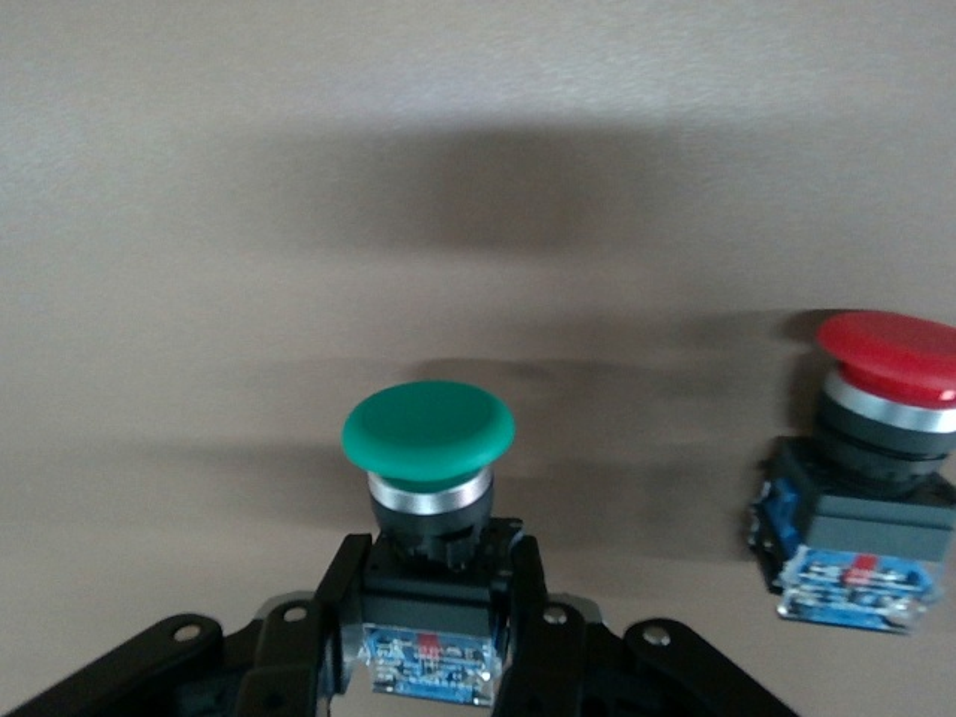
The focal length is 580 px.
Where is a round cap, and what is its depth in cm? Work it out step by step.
Location: (423, 433)
Opposite edges: (342, 436), (513, 436)
Size in the image = 513 − 342 = 171 px
True size ≈ 3.7 cm
Distance from the camera = focal length × true size / size in the image = 580 × 3.7 / 171 = 12.5 cm
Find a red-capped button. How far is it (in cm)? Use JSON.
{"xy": [898, 357], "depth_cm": 12.4}
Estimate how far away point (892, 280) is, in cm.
14.6
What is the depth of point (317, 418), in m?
0.18
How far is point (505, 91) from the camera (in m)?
0.14
